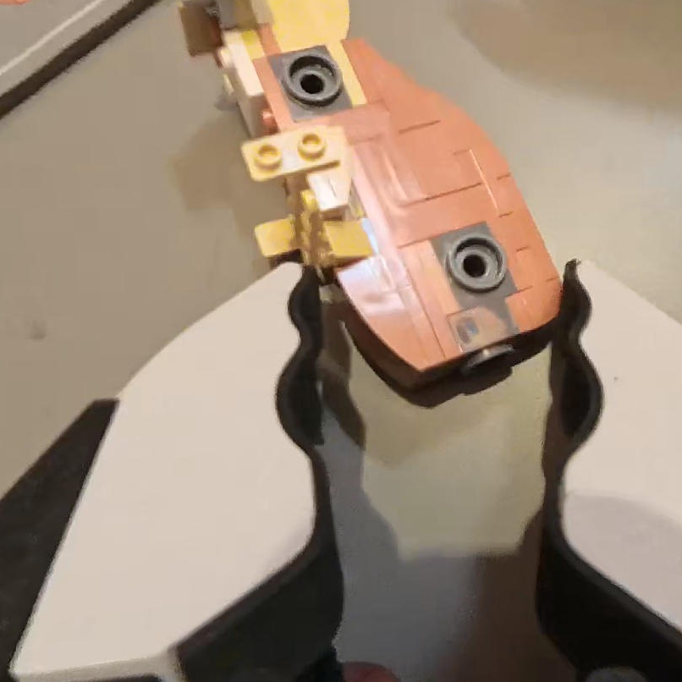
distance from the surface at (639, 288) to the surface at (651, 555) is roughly 8.8 cm
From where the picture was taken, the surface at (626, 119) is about 14.7 cm away.
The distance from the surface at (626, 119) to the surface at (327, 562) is 12.4 cm.
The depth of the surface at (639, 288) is 14.0 cm.
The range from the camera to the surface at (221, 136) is 17.4 cm.
